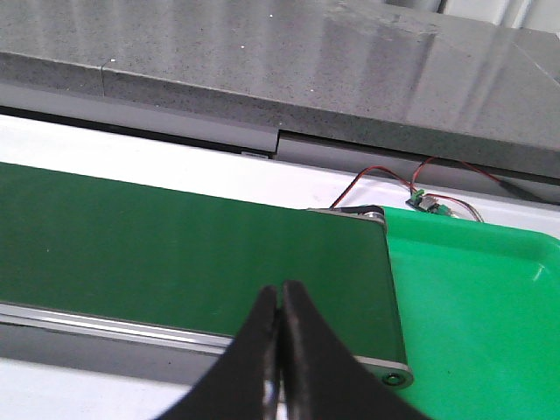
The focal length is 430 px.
The range offset of point column 274, row 71 beyond the bright green tray at pixel column 481, row 297 is 156 mm.
The camera is separated from point column 214, row 23 by 720 mm.
Measured from the camera, point column 312, row 100 is 544 mm away.
